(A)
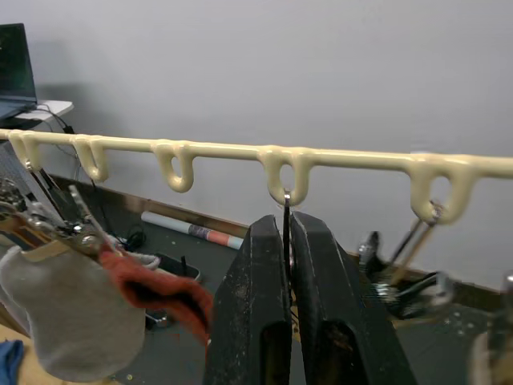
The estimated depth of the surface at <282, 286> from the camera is 2.6 inches.
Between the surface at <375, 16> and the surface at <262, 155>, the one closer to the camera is the surface at <262, 155>.
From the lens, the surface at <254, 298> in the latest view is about 2.5 inches away.
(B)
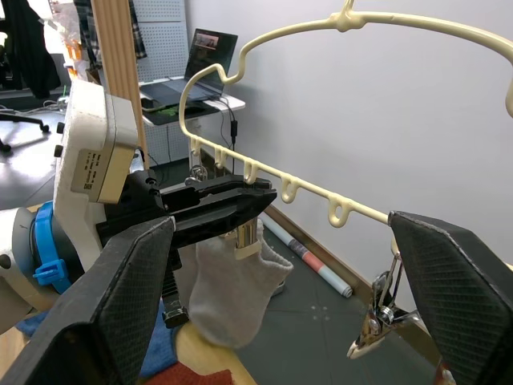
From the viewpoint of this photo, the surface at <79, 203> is 5.3 inches away.
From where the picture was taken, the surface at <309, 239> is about 50.9 inches away.
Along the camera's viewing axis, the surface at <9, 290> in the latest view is 6.2 inches out.
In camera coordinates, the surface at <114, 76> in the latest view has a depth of 17.6 inches.
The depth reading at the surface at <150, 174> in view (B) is 6.9 inches.
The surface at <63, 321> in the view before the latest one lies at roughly 7.9 inches from the camera.
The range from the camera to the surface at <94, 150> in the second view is 4.8 inches.
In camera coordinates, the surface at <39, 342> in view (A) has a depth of 7.9 inches.
